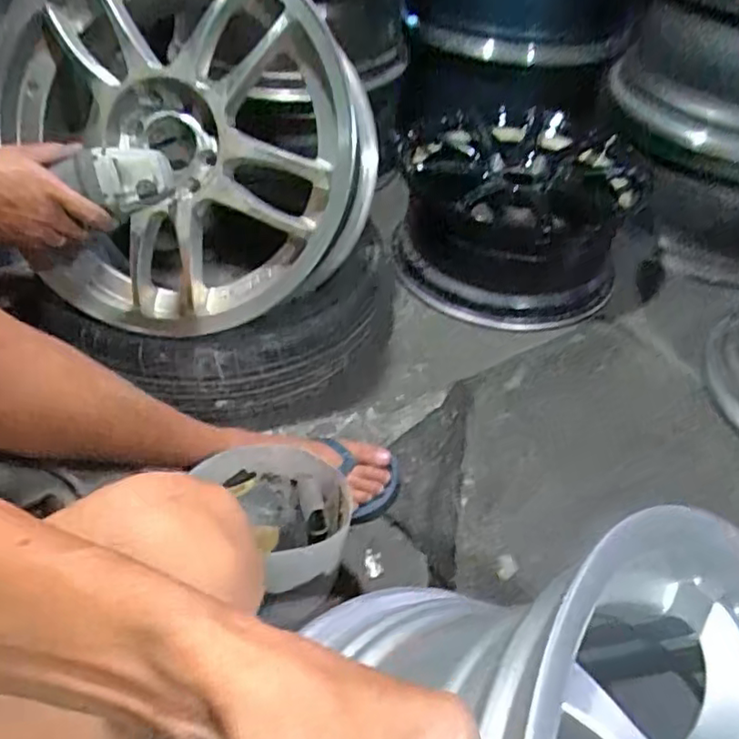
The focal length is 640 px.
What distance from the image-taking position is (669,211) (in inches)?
47.83

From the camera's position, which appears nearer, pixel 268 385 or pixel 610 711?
pixel 610 711

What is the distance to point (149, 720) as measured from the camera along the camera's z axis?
20.9 cm

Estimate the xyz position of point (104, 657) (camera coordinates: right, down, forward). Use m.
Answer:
(-0.088, 0.096, 0.213)

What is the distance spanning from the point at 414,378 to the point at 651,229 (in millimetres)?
583

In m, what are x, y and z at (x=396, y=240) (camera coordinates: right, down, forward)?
(0.054, -0.258, 1.283)

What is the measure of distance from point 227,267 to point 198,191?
459mm

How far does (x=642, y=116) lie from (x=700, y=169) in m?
0.147

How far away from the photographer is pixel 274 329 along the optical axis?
2.811ft

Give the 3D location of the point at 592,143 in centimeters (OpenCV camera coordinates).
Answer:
(41.4, -42.0, 118.7)

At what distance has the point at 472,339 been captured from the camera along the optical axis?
107.4cm

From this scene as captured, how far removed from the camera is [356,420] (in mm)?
936

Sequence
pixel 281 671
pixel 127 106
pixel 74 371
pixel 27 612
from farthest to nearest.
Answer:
pixel 127 106 → pixel 74 371 → pixel 27 612 → pixel 281 671

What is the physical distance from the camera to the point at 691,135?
1169 millimetres

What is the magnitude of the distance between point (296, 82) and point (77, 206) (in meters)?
0.740

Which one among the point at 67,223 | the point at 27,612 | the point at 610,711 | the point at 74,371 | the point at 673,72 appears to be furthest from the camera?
the point at 673,72

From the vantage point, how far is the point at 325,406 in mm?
974

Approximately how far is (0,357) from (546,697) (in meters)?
0.479

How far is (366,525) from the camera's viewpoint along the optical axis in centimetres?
80.1

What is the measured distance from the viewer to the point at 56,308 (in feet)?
2.637

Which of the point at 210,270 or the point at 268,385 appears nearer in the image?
the point at 268,385

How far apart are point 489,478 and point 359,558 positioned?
0.207m
